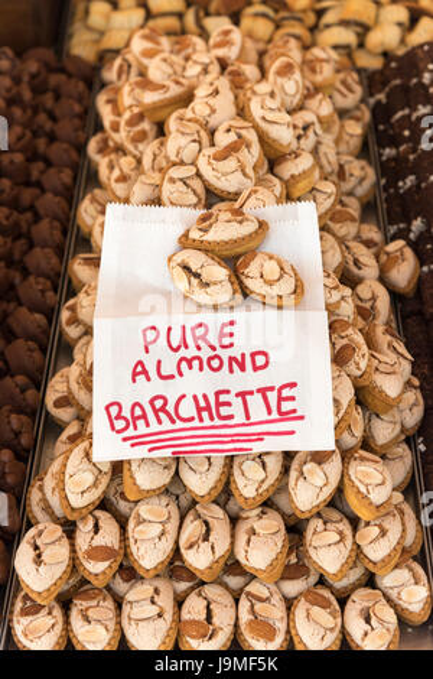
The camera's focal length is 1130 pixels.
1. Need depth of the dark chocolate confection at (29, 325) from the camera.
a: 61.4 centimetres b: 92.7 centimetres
b
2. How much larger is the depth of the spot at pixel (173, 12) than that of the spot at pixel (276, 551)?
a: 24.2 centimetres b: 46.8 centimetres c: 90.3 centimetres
b
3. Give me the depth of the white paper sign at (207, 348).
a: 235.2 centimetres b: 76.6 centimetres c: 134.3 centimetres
b
